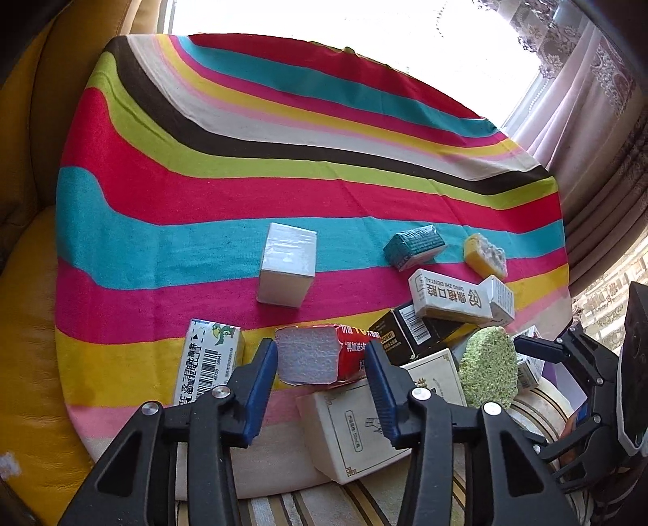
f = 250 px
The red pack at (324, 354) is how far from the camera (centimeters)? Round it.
11 cm or so.
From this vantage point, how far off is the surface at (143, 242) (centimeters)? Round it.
17 cm from the camera.
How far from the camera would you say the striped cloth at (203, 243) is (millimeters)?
The camera is 192 mm from the striped cloth at (203, 243).
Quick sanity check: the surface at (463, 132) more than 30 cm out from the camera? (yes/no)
Yes.
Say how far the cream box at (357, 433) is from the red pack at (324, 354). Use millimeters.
Around 43 mm, point to point.
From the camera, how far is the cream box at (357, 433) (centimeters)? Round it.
Estimated at 10 cm.
